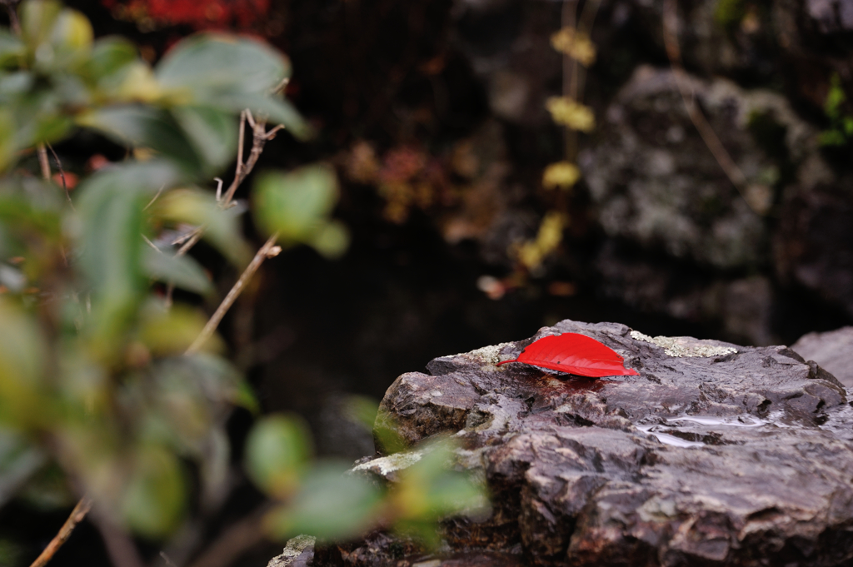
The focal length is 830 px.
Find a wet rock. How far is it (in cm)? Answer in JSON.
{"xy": [686, 174], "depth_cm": 92.2}
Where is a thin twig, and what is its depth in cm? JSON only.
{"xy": [236, 292], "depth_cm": 30.0}
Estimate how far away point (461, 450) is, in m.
0.333
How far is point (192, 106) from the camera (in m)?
0.183
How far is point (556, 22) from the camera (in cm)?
107.5
